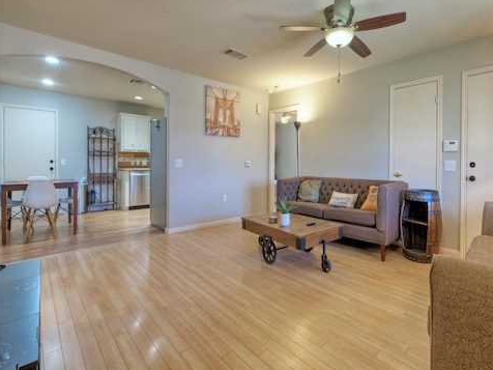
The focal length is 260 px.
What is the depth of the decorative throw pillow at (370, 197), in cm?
360.4
